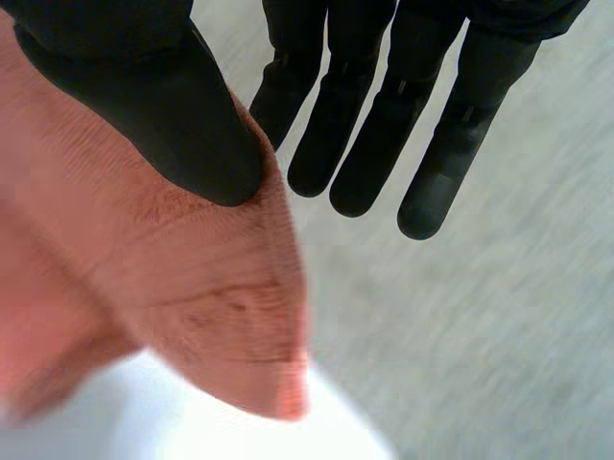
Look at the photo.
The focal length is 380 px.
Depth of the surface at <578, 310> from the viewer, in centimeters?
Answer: 53.9
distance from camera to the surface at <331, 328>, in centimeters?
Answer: 61.8
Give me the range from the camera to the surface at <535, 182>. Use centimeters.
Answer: 52.7
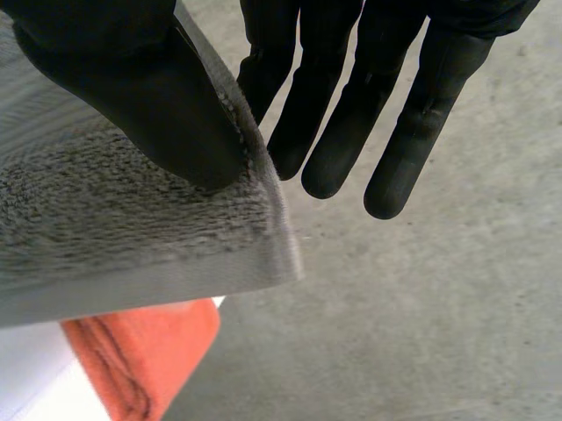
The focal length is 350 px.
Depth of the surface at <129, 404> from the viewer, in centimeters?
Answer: 39.2
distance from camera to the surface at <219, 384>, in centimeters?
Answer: 97.5
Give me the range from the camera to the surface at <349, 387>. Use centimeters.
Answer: 87.6
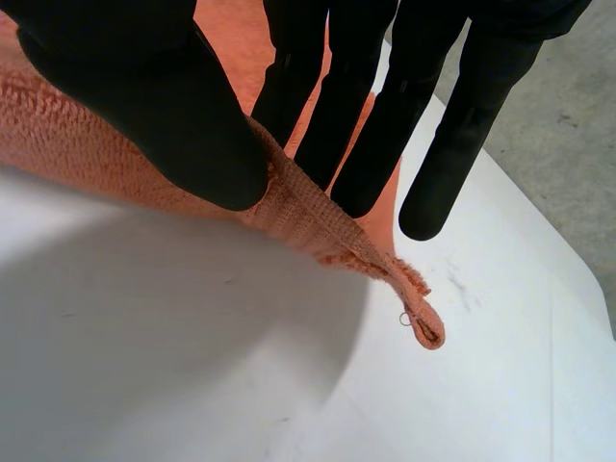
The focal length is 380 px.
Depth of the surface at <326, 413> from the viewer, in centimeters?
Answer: 16.7
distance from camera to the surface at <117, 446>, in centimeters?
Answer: 11.8
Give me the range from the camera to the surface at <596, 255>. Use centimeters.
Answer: 58.8
